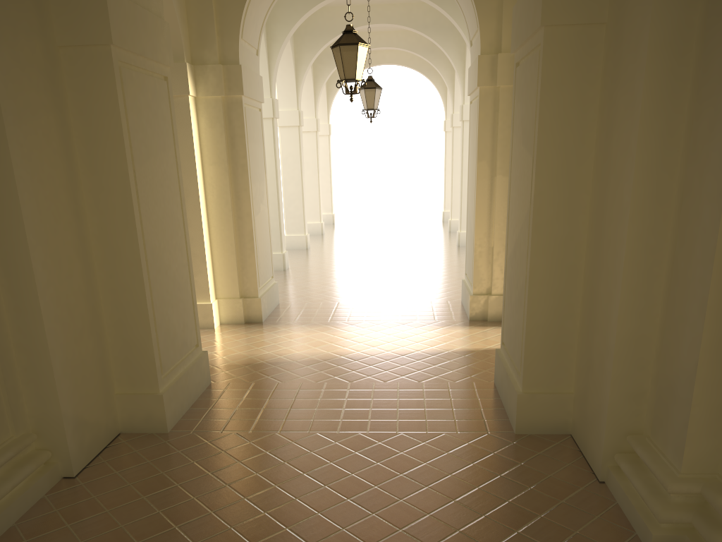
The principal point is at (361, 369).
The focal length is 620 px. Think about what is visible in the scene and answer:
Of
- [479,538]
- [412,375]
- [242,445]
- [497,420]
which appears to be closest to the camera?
[479,538]

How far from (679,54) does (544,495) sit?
10.8 ft

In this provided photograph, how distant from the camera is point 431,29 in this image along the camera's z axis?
17047 mm

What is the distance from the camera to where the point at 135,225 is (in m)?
5.70

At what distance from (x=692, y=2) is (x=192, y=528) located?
4.99m

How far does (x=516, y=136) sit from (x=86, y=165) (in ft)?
13.5

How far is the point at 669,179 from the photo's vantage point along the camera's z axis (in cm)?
435

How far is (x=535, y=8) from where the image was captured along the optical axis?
5.13 m

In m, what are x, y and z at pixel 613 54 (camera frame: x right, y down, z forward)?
(1.95, -2.43, 4.77)

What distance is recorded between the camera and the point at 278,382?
7.69m

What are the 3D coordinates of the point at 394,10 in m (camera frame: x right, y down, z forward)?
(0.92, -9.85, 16.95)

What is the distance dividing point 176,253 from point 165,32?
222 centimetres

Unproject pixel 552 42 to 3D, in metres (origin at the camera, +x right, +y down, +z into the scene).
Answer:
(1.55, -2.65, 5.00)

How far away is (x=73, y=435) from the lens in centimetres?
545

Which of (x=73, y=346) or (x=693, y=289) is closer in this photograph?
(x=693, y=289)

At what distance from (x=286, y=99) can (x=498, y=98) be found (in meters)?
10.2

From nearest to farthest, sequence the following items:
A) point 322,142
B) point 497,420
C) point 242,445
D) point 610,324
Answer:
1. point 610,324
2. point 242,445
3. point 497,420
4. point 322,142

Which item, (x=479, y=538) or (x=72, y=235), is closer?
(x=479, y=538)

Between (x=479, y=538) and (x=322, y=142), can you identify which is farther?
(x=322, y=142)

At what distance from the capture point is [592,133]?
5.20m

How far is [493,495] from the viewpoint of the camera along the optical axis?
4998 mm

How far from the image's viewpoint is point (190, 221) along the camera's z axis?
9.74 m

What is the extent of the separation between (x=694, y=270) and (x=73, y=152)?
5.10 m
